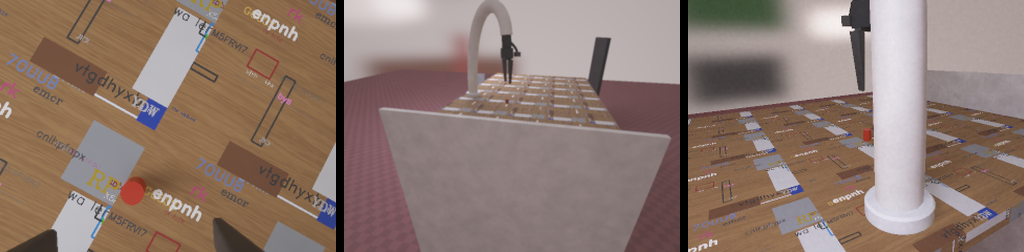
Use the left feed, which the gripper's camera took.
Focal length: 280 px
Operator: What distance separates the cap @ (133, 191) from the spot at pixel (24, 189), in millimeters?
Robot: The actual distance between the cap @ (133, 191) and the spot at pixel (24, 189) is close to 101 mm.
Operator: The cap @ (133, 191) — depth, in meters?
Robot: In camera coordinates, the cap @ (133, 191) has a depth of 0.229 m.
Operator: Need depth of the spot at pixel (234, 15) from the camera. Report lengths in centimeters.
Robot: The spot at pixel (234, 15) has a depth from the camera of 26.2 cm.
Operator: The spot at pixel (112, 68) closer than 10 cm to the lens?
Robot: No
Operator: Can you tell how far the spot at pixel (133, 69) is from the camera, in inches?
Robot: The estimated depth of the spot at pixel (133, 69) from the camera is 10.2 in.
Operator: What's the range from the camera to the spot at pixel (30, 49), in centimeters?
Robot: The camera is separated from the spot at pixel (30, 49) by 25.9 cm.
